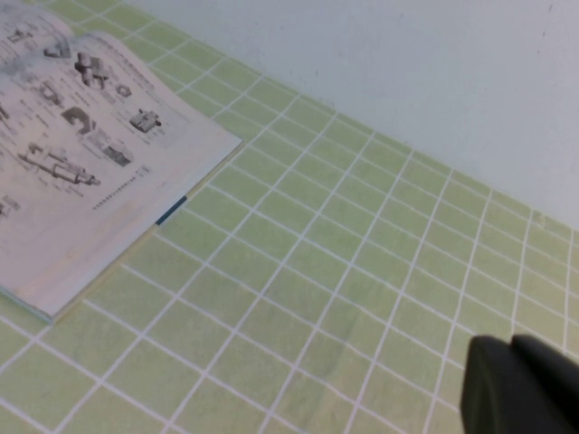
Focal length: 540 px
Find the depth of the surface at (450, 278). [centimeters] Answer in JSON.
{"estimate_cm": 47.1}

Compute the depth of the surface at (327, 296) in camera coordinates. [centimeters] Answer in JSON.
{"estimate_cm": 40.8}

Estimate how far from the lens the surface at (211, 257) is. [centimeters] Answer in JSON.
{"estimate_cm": 39.3}

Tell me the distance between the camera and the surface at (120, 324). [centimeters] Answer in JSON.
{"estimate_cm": 33.5}

